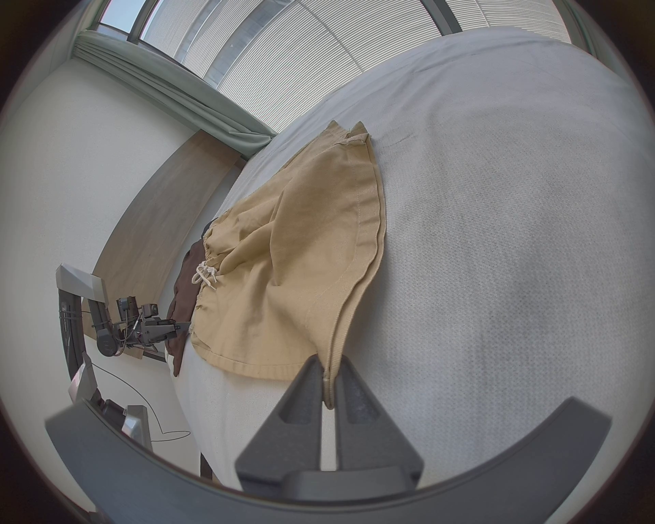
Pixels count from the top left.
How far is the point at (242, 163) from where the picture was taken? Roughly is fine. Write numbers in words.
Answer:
one hundred nineteen centimetres
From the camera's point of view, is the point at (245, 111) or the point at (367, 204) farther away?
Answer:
the point at (245, 111)
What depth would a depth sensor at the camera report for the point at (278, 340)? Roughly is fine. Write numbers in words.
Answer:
fourteen centimetres
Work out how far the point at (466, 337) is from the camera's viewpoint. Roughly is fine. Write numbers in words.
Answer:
seven centimetres
